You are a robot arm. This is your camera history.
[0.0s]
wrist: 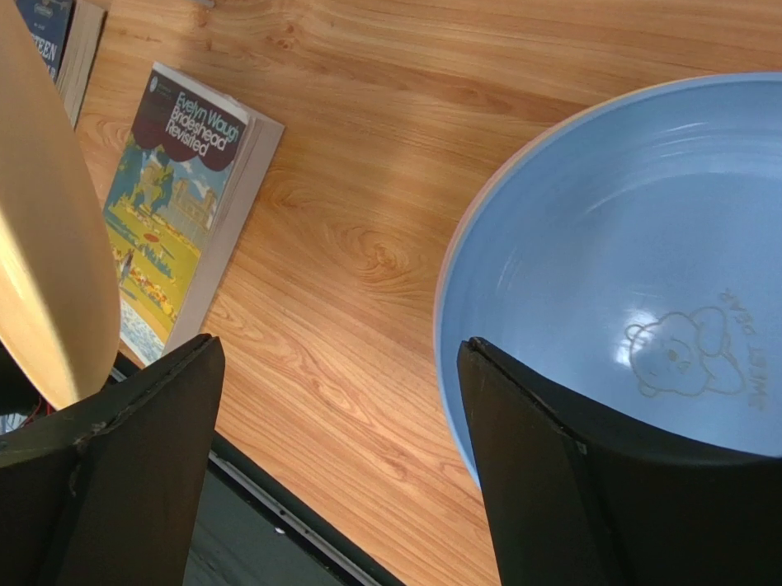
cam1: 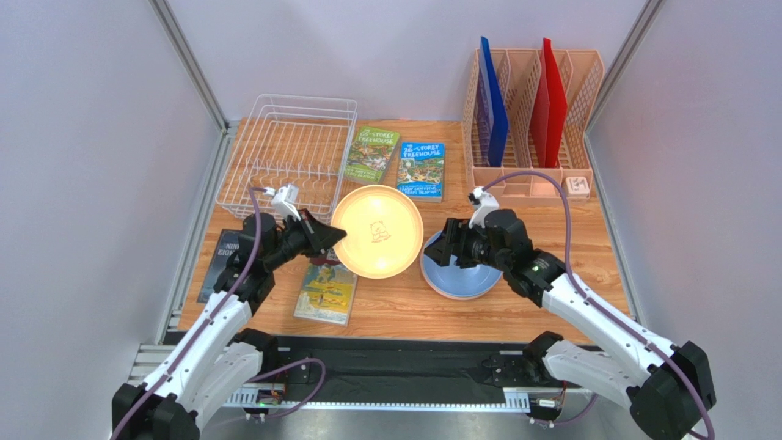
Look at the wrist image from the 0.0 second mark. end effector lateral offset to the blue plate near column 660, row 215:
right: 13 cm
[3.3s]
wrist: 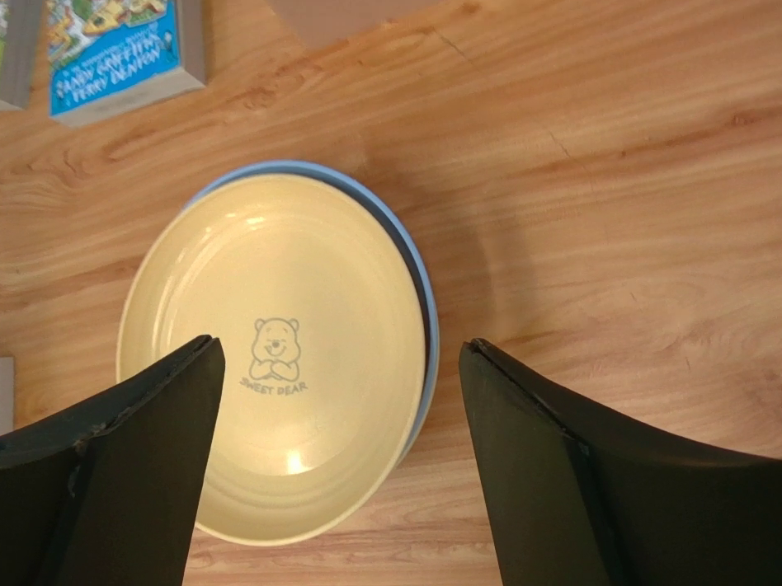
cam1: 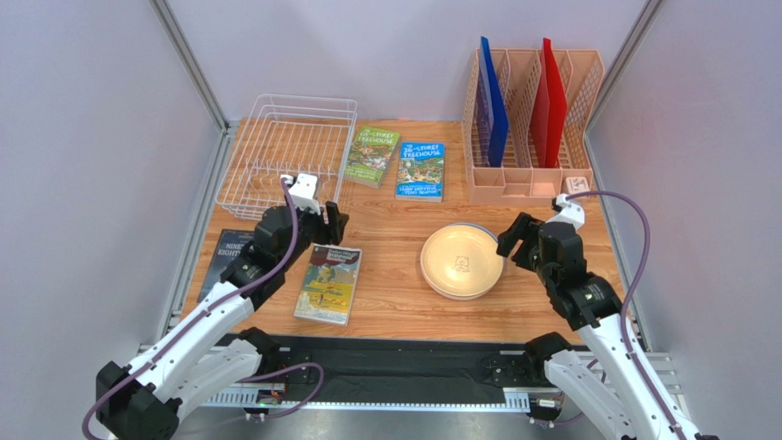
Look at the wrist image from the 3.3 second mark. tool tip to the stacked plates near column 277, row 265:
18 cm
